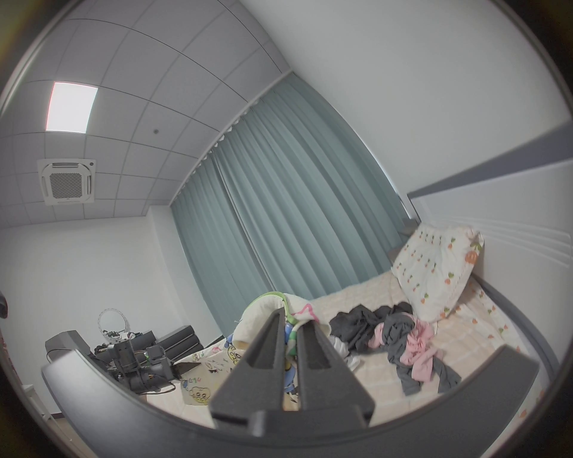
Operator: nearer the camera? the spot at (x=366, y=228) or the spot at (x=223, y=318)
Robot: Pretty sure it's the spot at (x=366, y=228).
Operator: what is distance of the spot at (x=220, y=217) to the camera
Robot: It's about 219 cm away.
Operator: How far does the spot at (x=323, y=274) sit from the spot at (x=371, y=119)?
Robot: I'd say 146 cm.
Operator: Seen from the camera, which is farther off, the spot at (x=323, y=274) or the spot at (x=149, y=183)?
Robot: the spot at (x=149, y=183)
Operator: Compared with the spot at (x=253, y=212), is the spot at (x=371, y=119) closer to the camera?
Robot: yes
